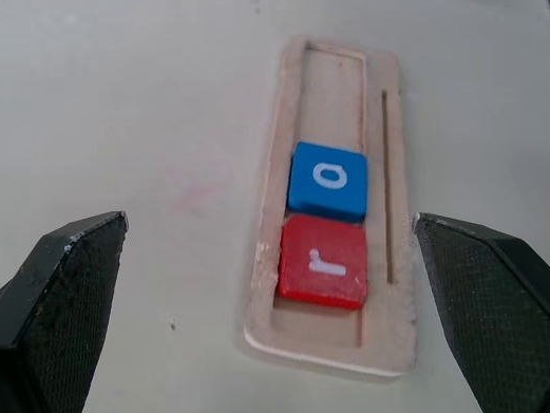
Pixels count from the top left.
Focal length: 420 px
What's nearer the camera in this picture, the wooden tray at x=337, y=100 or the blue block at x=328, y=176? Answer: the blue block
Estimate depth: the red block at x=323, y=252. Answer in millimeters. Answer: ~154 millimeters
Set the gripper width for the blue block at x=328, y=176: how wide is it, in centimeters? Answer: ~3.2 centimeters
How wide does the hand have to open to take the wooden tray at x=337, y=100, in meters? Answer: ~0.061 meters
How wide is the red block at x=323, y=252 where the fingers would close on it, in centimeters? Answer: ~3.2 centimeters
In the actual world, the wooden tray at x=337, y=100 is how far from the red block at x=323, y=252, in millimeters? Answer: ~89 millimeters
